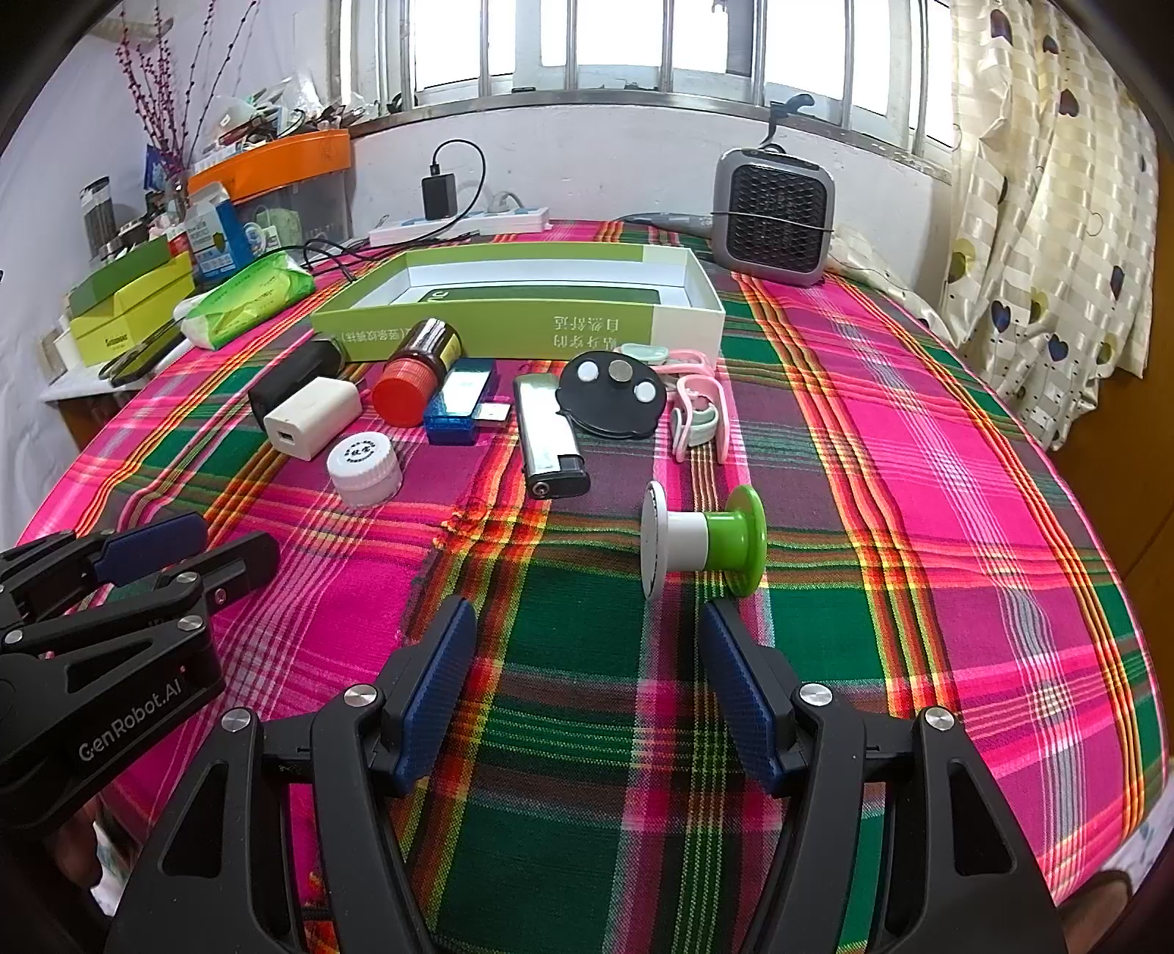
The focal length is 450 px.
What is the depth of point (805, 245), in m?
0.339
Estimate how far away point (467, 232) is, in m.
0.510
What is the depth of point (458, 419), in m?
0.177
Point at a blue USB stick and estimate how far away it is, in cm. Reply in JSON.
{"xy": [457, 404], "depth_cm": 18.2}
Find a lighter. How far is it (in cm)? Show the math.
Pixel: (545, 437)
Opposite edges: (521, 443), (572, 430)
Size in pixels = √((572 − 521)² + (443 − 430)²) = 53 px
True size ≈ 2.1 cm
Depth = focal length × true size / size in pixels = 450 × 2.1 / 53 = 17.8 cm
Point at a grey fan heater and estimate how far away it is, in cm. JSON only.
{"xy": [775, 213], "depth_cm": 33.0}
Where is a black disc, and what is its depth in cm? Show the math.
Pixel: (613, 390)
Opposite edges: (559, 375), (661, 414)
Size in pixels = √((661 − 559)² + (414 − 375)²) = 109 px
True size ≈ 4.6 cm
Depth = focal length × true size / size in pixels = 450 × 4.6 / 109 = 19.0 cm
